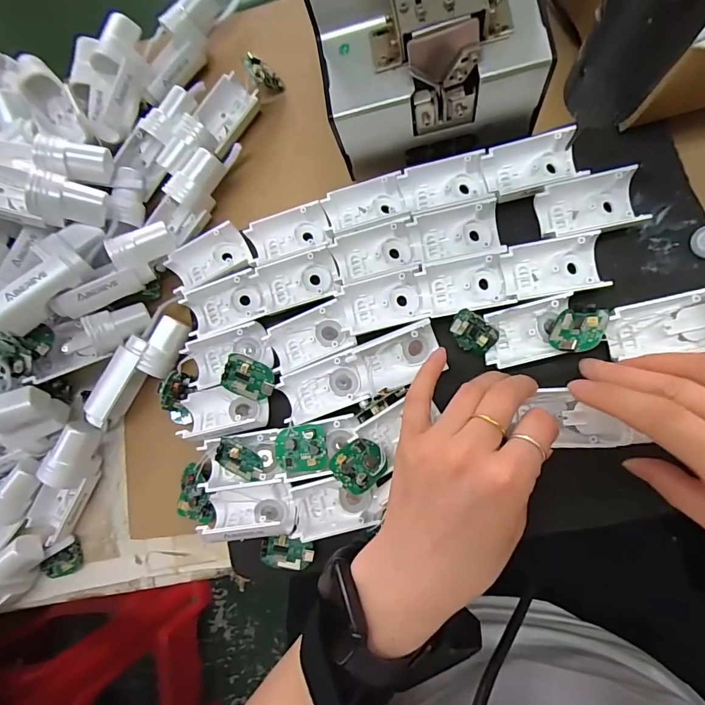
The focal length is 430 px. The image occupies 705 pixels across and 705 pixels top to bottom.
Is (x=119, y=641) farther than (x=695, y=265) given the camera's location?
Yes

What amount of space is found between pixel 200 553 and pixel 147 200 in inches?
10.86

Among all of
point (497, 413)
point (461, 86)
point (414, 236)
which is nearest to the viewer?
point (497, 413)

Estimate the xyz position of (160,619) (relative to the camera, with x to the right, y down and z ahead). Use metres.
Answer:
(-0.393, 0.544, 0.879)

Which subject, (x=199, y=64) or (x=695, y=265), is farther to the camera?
(x=199, y=64)

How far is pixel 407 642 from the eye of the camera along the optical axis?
0.21 metres

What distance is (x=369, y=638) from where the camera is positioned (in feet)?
0.68

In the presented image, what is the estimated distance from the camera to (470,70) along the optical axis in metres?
0.24

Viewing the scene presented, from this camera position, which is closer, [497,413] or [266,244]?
[497,413]

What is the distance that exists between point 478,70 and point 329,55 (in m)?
0.09

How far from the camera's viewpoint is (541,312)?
26.8 centimetres

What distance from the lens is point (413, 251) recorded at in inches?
11.57

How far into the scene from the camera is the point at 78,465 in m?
0.31

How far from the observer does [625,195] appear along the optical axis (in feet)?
0.89

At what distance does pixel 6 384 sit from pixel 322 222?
0.25 metres

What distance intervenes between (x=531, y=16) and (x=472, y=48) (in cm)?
3.9

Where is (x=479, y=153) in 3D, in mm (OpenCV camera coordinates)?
(83, -129, 279)

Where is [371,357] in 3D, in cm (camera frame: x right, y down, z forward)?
(1.2, 0.3, 28.9)

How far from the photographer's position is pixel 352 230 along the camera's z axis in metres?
0.29

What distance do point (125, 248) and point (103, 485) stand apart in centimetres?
18.4

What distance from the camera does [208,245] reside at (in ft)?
1.05

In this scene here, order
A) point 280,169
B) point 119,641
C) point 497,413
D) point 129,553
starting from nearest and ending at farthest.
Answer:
point 497,413
point 129,553
point 280,169
point 119,641

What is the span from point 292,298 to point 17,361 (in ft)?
0.63
